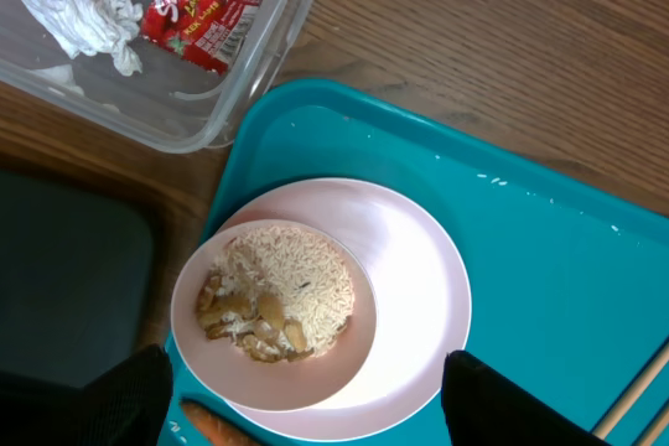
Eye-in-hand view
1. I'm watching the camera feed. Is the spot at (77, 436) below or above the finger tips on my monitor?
below
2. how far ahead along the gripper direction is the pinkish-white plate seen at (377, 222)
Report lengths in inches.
6.7 in
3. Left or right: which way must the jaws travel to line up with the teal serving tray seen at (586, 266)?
right
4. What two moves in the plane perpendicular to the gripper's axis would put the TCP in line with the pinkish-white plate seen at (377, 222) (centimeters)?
right: 4.6 cm / down: 4.4 cm
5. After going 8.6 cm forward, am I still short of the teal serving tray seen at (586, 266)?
yep
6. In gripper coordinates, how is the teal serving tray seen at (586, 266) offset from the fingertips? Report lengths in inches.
right: 7.9 in / down: 3.2 in / forward: 6.8 in
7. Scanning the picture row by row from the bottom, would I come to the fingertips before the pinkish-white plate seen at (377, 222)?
yep
